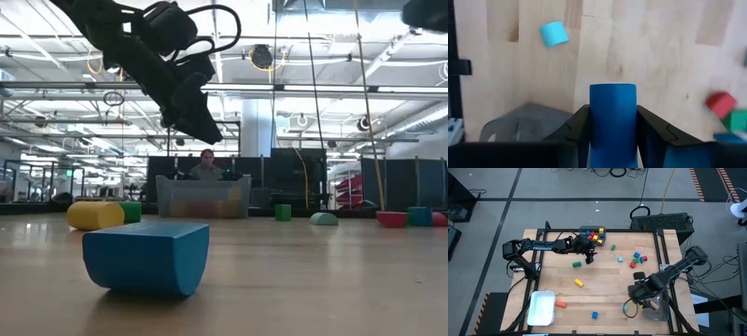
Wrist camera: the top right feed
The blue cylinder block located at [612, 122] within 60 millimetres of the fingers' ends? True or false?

true

